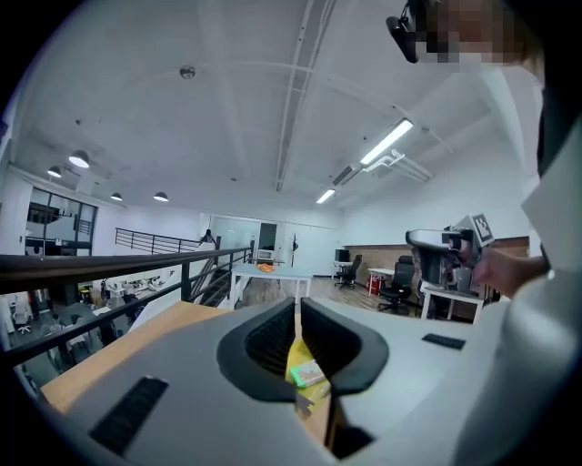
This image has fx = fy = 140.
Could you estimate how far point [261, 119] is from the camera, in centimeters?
221.7 cm.
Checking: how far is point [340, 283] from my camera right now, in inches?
170.8 in.
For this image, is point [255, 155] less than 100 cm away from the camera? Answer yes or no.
No.
